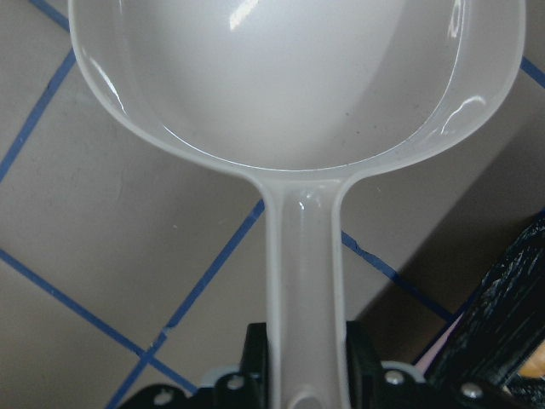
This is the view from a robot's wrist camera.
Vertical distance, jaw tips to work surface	9.8 in.
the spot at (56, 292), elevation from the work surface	0.0 in.
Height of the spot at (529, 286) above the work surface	2.4 in.
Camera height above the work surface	15.7 in.
